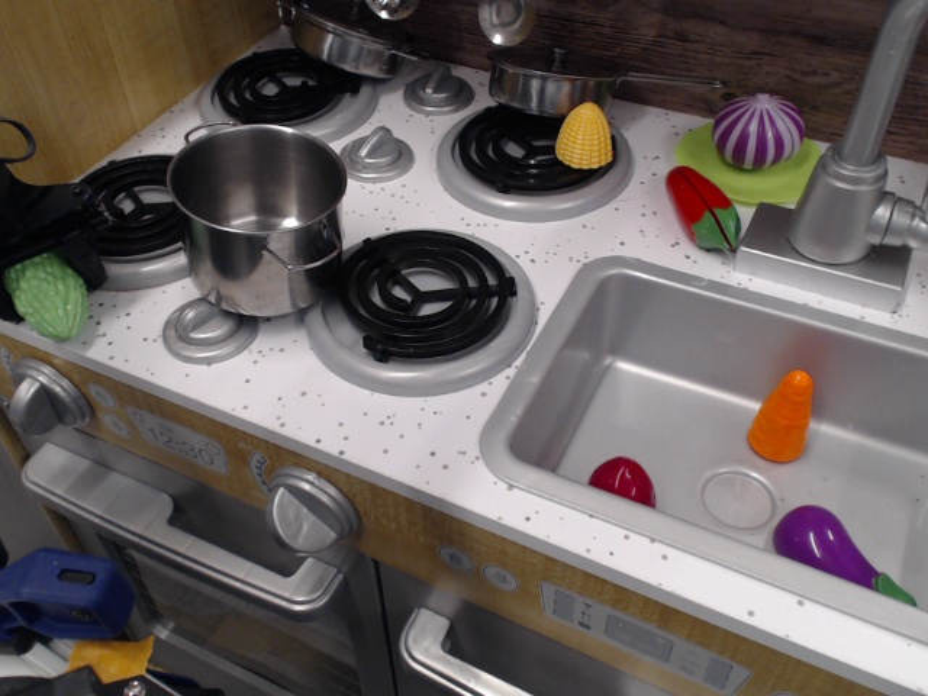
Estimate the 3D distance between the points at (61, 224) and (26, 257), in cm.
3.1
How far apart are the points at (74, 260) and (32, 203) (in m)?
0.037
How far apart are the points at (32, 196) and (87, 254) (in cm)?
4.1
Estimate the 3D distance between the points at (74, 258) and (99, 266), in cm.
1.7
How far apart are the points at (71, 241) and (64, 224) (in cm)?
1.0
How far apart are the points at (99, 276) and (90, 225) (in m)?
0.035
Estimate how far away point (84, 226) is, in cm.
48.7
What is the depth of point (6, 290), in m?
0.517
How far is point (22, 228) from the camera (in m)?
0.465
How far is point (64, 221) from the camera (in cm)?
47.9
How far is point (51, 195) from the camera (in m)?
0.474
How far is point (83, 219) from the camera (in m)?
0.487
